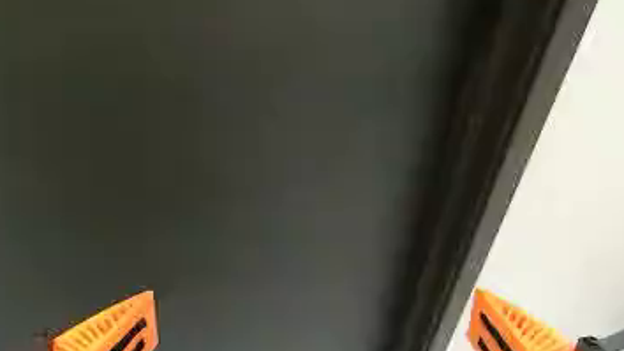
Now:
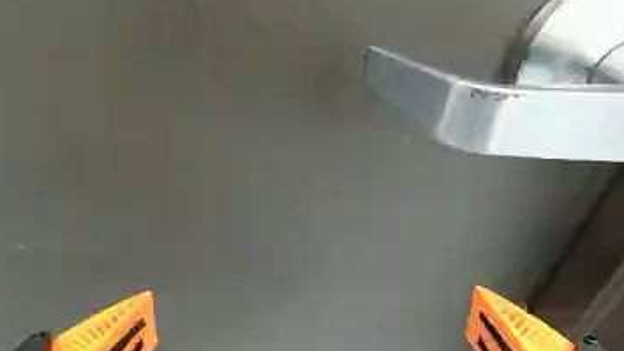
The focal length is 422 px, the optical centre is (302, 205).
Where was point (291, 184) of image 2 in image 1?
out of view
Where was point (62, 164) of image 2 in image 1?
out of view
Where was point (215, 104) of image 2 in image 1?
out of view
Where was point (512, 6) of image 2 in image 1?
out of view
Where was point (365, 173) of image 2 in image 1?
out of view
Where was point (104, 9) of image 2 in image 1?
out of view
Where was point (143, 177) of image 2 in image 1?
out of view
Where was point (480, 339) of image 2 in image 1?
on the gripper
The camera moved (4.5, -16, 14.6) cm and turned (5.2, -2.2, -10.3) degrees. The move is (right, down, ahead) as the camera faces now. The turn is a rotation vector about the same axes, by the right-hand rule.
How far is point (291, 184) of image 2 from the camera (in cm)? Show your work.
In image 1: out of view, so can't triangulate
Depth: about 21.8 cm
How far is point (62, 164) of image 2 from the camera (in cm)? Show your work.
In image 1: out of view, so can't triangulate
Depth: about 19.0 cm
